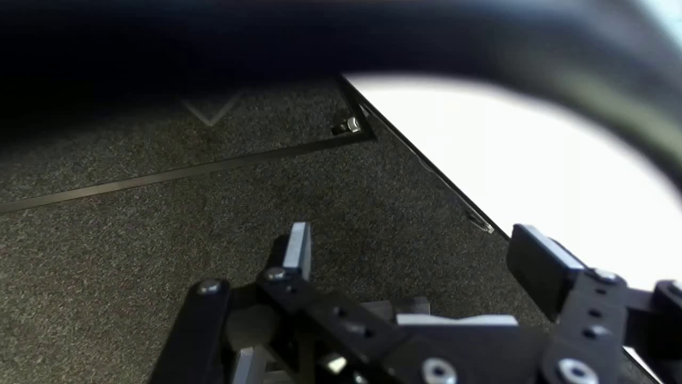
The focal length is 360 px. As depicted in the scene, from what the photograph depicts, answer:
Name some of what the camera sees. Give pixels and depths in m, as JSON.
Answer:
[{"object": "dark base bar", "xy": [186, 172], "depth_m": 0.957}]

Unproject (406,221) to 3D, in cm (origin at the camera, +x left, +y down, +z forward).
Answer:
(-22.9, 9.6, 118.2)

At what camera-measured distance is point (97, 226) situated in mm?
1113

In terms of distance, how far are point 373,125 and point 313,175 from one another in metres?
0.243

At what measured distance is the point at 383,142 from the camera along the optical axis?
3.724ft

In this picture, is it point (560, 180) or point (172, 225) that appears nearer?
point (560, 180)

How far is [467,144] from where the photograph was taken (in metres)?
0.402

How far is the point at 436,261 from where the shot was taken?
1.212m

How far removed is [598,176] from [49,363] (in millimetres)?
1540

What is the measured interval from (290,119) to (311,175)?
181mm

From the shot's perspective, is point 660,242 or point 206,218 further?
point 206,218

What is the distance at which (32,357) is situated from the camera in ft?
3.814

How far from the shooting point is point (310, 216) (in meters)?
1.157

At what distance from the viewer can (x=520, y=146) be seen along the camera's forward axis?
40.8 centimetres

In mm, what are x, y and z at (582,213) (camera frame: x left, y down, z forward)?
(-289, 26, 427)

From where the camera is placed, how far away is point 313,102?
110.0 cm

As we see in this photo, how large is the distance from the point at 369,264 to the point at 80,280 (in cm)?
90.9

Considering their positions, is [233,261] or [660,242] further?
[233,261]
